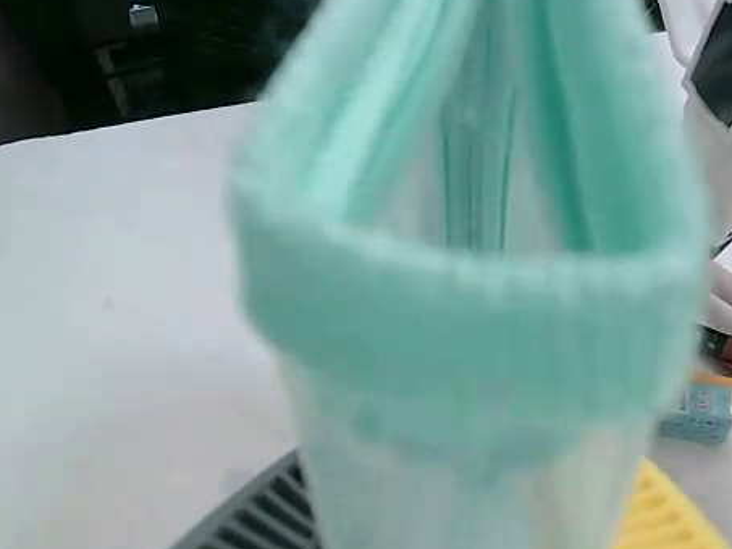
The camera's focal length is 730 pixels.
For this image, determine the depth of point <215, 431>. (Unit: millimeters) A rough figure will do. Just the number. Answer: 294
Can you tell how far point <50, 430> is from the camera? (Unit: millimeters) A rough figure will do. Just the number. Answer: 304
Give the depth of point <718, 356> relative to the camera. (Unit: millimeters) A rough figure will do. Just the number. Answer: 291
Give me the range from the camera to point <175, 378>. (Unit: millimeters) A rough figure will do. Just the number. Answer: 317
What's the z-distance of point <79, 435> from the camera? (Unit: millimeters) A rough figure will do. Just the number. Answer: 301
